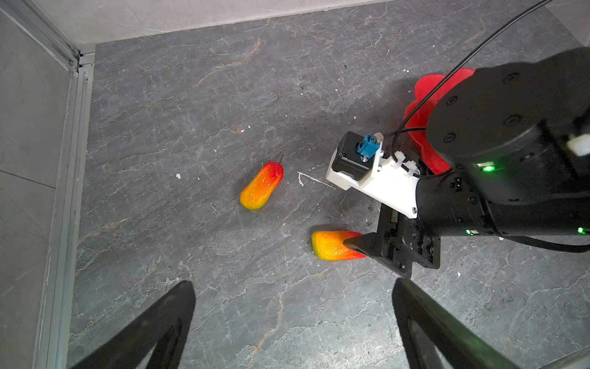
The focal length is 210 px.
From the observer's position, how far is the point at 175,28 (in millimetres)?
460

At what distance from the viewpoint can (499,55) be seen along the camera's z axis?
47.2 cm

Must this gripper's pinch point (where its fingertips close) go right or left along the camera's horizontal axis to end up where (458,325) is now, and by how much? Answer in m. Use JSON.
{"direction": "right", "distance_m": 0.049}

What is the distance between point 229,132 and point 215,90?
0.097m

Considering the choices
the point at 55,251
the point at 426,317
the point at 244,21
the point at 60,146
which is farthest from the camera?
the point at 244,21

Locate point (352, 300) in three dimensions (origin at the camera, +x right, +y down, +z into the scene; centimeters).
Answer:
(8.2, 16.5, 29.5)

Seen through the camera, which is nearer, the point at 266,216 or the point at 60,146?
the point at 266,216

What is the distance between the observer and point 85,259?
30.3cm

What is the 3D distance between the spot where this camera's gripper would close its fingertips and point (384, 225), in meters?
0.154

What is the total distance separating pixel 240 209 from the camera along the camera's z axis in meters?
0.332

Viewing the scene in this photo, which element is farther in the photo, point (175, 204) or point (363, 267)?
point (175, 204)

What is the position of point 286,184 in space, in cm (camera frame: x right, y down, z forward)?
(-1.5, 1.3, 34.9)

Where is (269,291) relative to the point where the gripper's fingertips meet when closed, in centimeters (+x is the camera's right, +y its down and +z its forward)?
(-3.6, 10.2, 20.2)

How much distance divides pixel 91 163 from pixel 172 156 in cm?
13.5

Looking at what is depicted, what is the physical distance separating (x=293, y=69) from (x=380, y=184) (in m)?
0.332

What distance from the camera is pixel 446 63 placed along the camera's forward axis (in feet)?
1.503

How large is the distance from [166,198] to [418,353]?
363 millimetres

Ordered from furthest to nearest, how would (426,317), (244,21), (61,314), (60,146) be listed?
(244,21)
(60,146)
(61,314)
(426,317)

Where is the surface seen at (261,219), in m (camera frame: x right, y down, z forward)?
(-0.052, 0.063, 0.328)

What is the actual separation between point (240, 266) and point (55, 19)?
1.867 ft

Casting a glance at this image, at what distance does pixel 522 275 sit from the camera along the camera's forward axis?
0.314 meters

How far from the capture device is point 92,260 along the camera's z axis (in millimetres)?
302

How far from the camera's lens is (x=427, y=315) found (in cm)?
7.0

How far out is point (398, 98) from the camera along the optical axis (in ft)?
1.378

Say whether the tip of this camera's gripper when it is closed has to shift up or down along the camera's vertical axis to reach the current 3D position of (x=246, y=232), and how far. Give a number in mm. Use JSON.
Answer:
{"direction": "down", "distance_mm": 30}

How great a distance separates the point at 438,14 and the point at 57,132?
0.856 meters

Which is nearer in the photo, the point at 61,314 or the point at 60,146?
the point at 61,314
